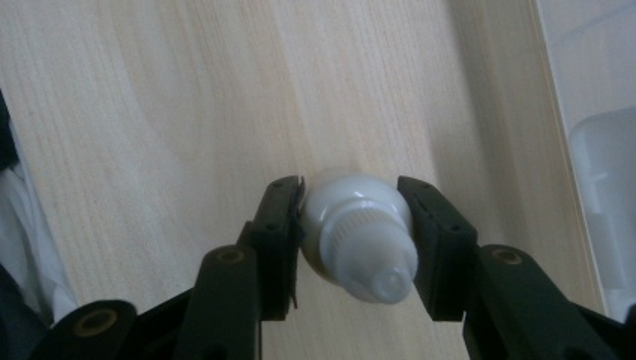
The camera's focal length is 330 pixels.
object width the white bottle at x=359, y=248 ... 3 cm.
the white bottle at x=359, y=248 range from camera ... 7 cm.
